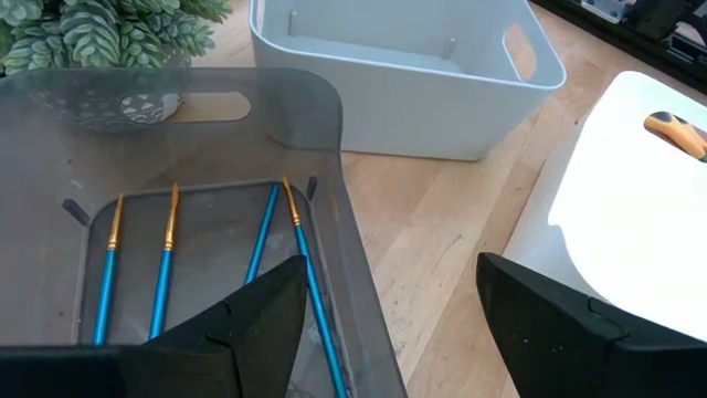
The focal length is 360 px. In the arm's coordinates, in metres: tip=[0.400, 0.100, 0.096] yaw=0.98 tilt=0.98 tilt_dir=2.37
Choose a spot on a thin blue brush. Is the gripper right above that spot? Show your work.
Thin blue brush: at (320, 314)
Going straight down, the gripper lands at: (330, 343)
Gap right in the image ≈ -0.006 m
Gap up in the image ≈ 0.014 m
Image right, in the arm's axes = (cos(yaw), sin(yaw)) = (cos(0.98), sin(0.98)) = (0.557, 0.830)
Image up, in the arm's axes = (-sin(yaw), cos(yaw)) = (-0.830, 0.557)
Move = gap right × image right + gap up × image up = -0.006 × (0.557, 0.830) + 0.014 × (-0.830, 0.557) = (-0.015, 0.003) m
Target = tip + move = (0.400, 0.100) + (-0.015, 0.003) = (0.385, 0.103) m
Distance to move = √((-0.015)² + 0.003²) = 0.015 m
Lined up (within 0.02 m)? 0.015 < 0.02, so yes
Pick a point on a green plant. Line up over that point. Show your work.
Green plant: at (60, 33)
Going straight down, the gripper lands at: (330, 343)
Gap right in the image ≈ -0.132 m
Gap up in the image ≈ 0.093 m
Image right, in the arm's axes = (cos(yaw), sin(yaw)) = (cos(0.98), sin(0.98)) = (0.557, 0.830)
Image up, in the arm's axes = (-sin(yaw), cos(yaw)) = (-0.830, 0.557)
Move = gap right × image right + gap up × image up = -0.132 × (0.557, 0.830) + 0.093 × (-0.830, 0.557) = (-0.151, -0.058) m
Target = tip + move = (0.400, 0.100) + (-0.151, -0.058) = (0.249, 0.042) m
Distance to move = √((-0.151)² + (-0.058)²) = 0.162 m
Already lined up (within 0.02 m)? 0.162 ≥ 0.02, so no
